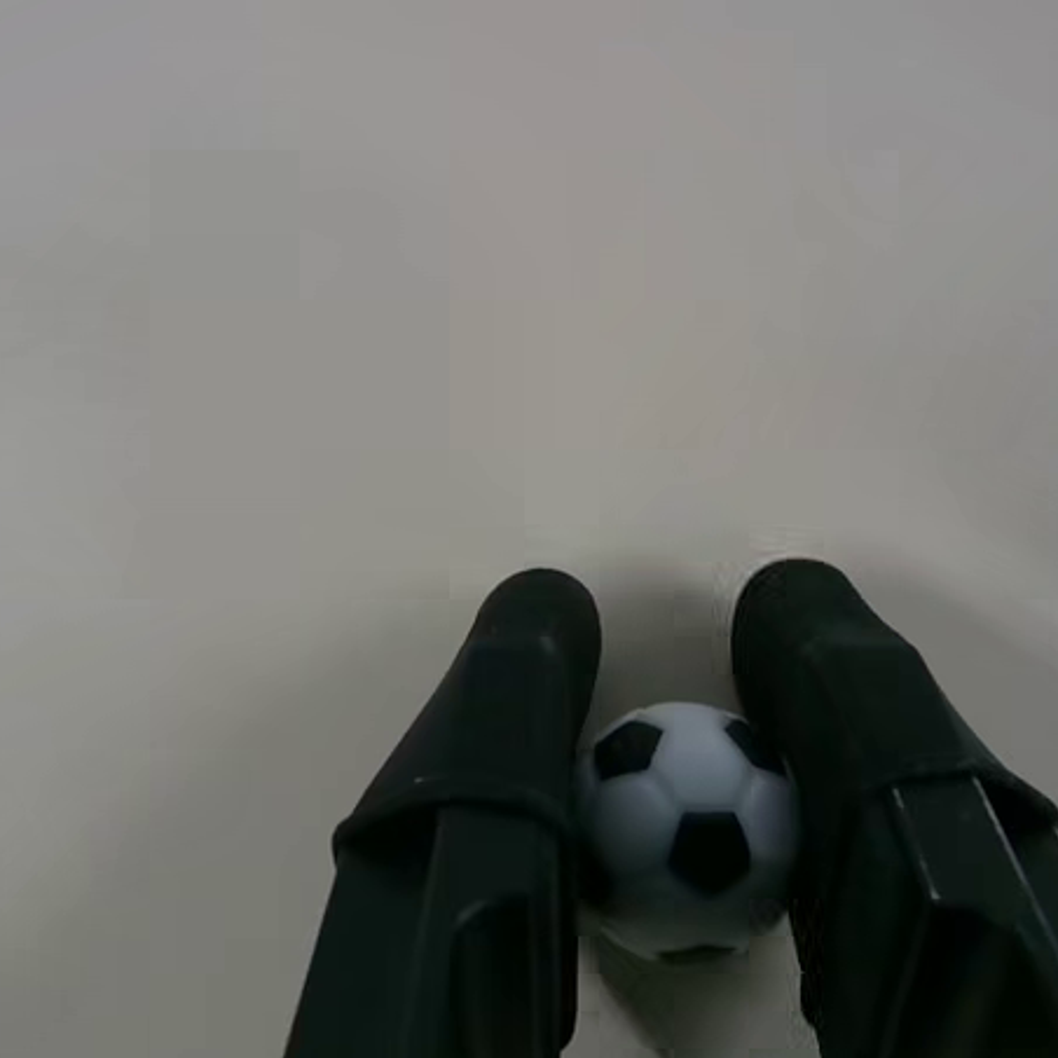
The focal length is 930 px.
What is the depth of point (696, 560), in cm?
10.7
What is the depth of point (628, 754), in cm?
7.7
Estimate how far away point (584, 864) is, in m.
0.076
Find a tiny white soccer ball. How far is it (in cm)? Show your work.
Pixel: (691, 825)
Edges: (688, 705), (688, 960)
Span in pixels = 960 − 705 = 255 px
Physical span ≈ 2.1 cm
Distance = focal length × physical span / span in pixels = 930 × 2.1 / 255 = 7.7 cm
